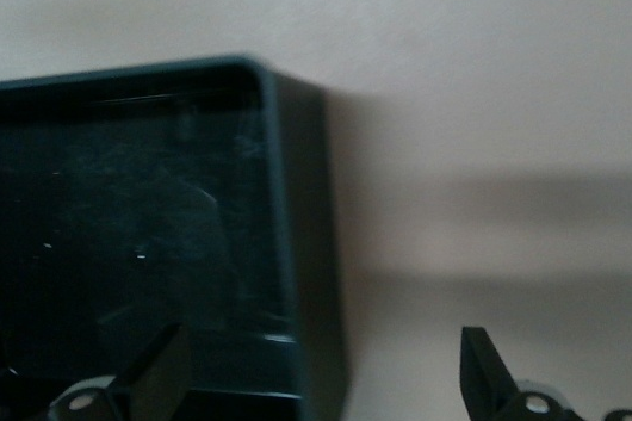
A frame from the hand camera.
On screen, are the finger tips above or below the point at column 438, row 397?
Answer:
Above
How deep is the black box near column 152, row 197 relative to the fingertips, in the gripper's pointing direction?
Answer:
0.168 m
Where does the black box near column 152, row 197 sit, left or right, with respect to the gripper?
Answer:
Left
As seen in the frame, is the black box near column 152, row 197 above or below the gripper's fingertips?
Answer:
Above
